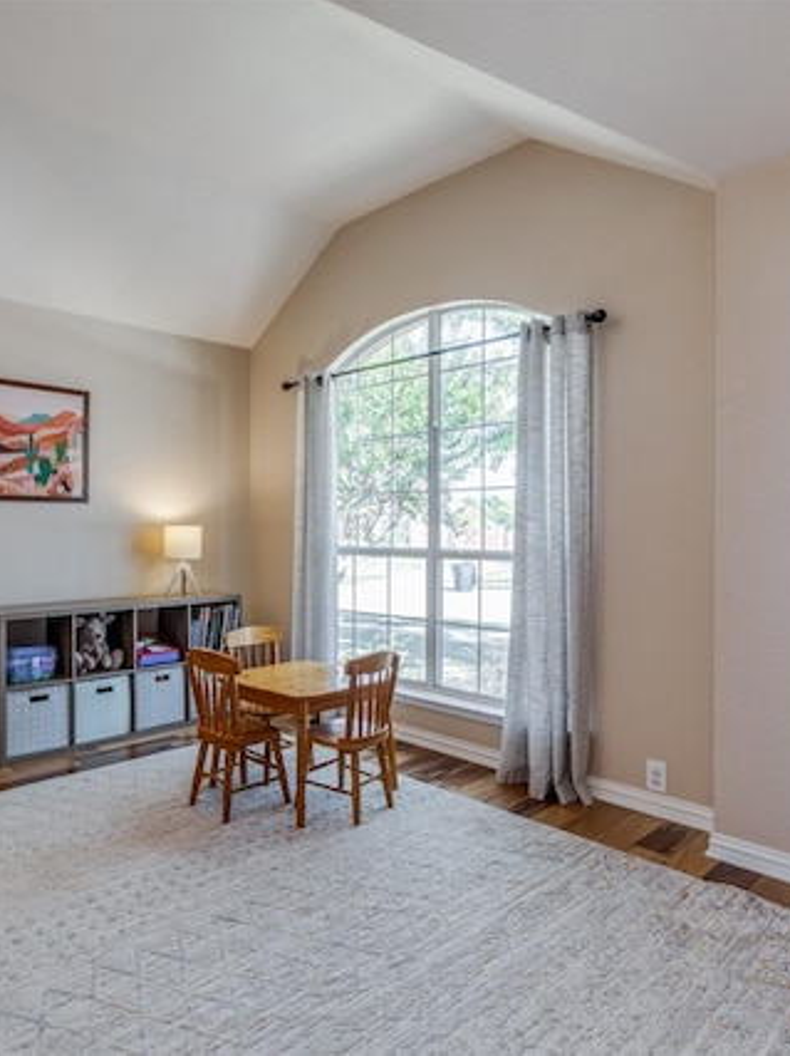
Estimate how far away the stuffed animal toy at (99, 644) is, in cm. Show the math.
Opposite edges: (99, 613), (99, 673)
Real size ~ 35.7 cm
Size in pixels = 673 - 613 = 60 px
Focal length ~ 720 px
Depth = focal length * real size / size in pixels = 720 * 35.7 / 60 = 428.4 cm
